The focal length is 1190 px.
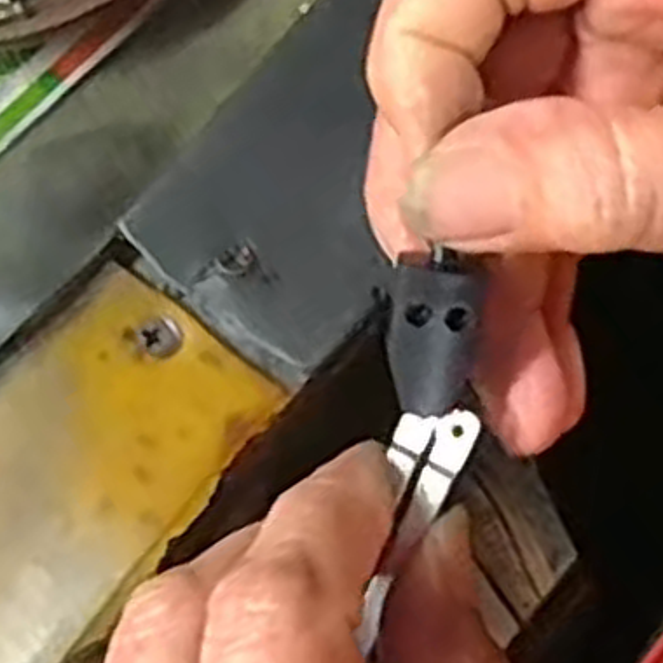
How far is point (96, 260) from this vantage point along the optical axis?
23.2 cm

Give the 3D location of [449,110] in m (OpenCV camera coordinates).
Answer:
(0.017, -0.032, 0.172)

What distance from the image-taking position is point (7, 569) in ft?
0.72

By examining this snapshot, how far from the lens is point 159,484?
22.5 centimetres

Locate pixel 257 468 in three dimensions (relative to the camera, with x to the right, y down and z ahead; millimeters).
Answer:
(-14, 26, 231)

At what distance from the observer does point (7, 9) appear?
0.766 feet

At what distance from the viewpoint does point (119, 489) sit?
0.737ft

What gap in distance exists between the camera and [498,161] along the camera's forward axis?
162 mm

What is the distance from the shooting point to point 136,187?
9.36 inches

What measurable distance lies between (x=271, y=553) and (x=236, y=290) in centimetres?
7.7

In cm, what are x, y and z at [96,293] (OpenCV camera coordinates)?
(-4.6, -0.7, 23.2)

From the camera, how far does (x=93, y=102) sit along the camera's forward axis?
243 mm

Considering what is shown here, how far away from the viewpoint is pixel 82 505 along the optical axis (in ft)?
0.73
